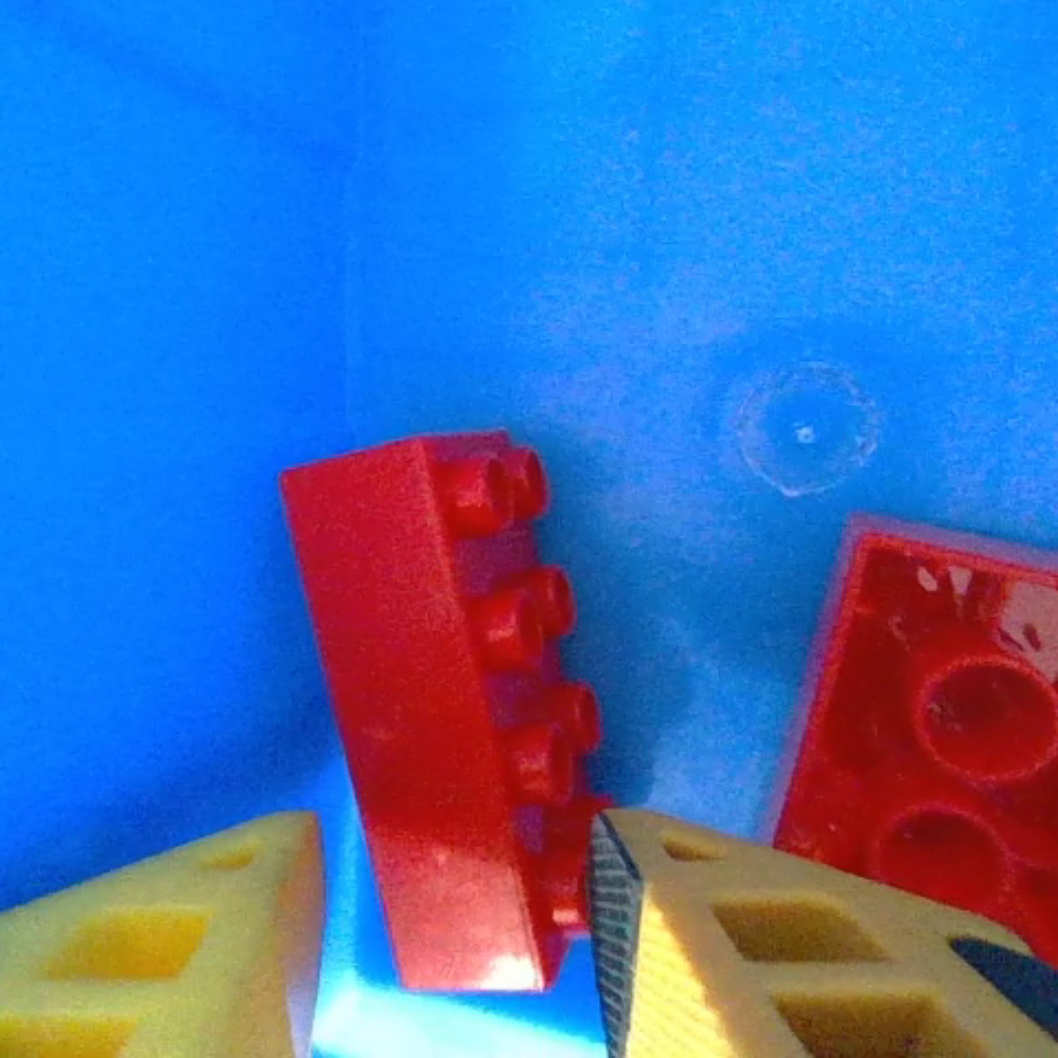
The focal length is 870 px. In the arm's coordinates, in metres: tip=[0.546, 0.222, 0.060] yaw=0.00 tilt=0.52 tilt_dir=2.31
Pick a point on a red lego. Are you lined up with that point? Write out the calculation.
Red lego: pixel (441, 616)
Spot straight below the gripper: (469, 844)
Error right in the image: about -0.002 m
Error up in the image: about 0.026 m
Image right, in the arm's axes = (cos(yaw), sin(yaw)) = (cos(0.00), sin(0.00)) = (1.000, 0.000)
Image up, in the arm's axes = (-sin(yaw), cos(yaw)) = (0.000, 1.000)
Move = error right * image right + error up * image up = -0.002 * (1.000, 0.000) + 0.026 * (0.000, 1.000) = (-0.002, 0.026) m
New position = tip + move = (0.546, 0.222) + (-0.002, 0.026) = (0.544, 0.248) m
Length of the move = sqrt((-0.002)^2 + 0.026^2) = 0.026 m
Lined up (within 0.02 m)? 0.026 >= 0.02, so no
